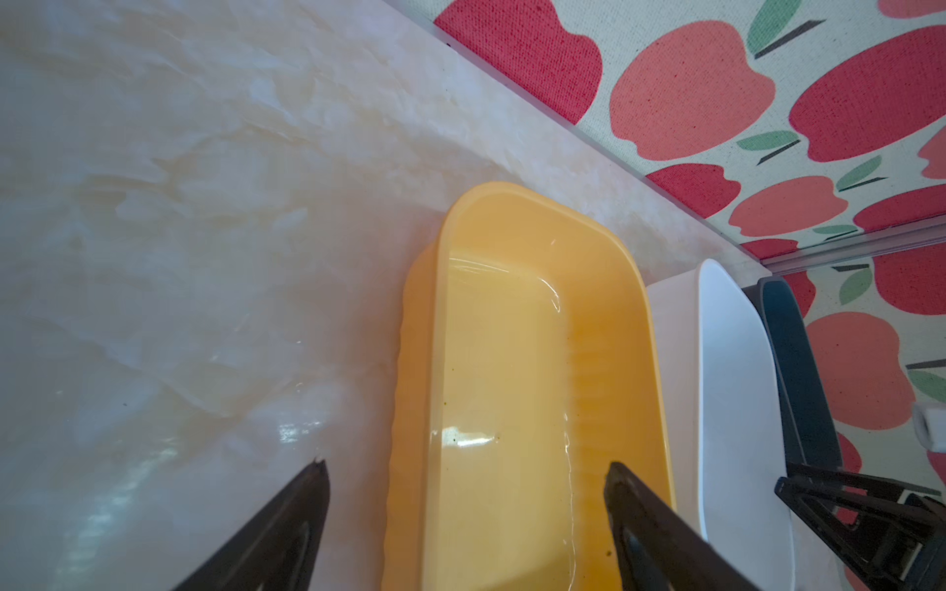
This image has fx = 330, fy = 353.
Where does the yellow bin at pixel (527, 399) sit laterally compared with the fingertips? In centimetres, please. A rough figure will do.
4 centimetres to the right

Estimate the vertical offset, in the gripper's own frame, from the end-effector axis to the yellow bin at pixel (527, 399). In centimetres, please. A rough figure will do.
8 centimetres down

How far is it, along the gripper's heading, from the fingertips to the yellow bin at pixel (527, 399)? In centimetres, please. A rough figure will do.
11 centimetres

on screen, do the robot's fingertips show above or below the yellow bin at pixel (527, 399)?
below

